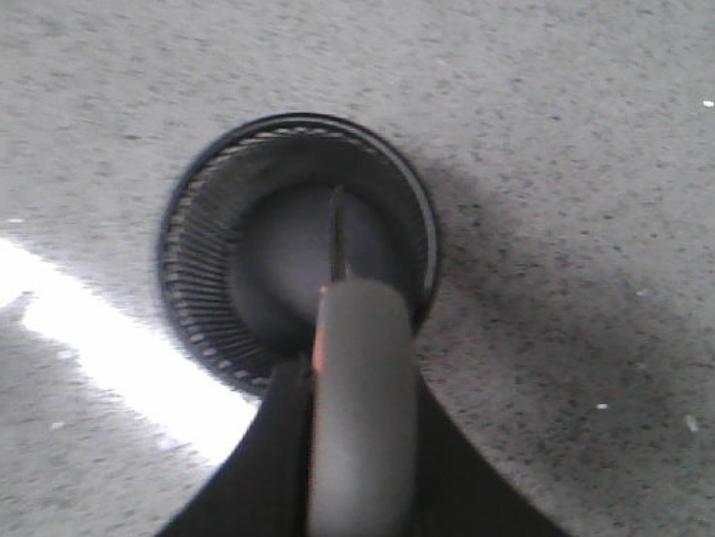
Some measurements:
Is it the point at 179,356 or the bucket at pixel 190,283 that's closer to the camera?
Comparing how far the point at 179,356 and the bucket at pixel 190,283 are from the camera, the nearer is the bucket at pixel 190,283.

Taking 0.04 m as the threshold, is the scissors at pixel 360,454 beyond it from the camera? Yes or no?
Yes.

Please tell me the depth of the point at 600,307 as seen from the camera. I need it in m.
In this image, the depth of the point at 600,307 is roughly 0.315 m.

